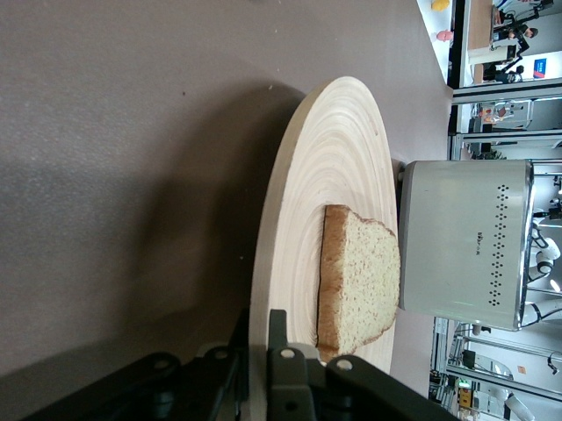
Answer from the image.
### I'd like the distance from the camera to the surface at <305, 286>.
about 22.0 centimetres

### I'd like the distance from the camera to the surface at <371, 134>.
about 28.5 centimetres

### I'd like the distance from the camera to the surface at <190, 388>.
about 9.6 centimetres

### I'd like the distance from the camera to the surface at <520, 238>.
about 46.0 centimetres

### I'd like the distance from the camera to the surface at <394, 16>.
about 47.3 centimetres

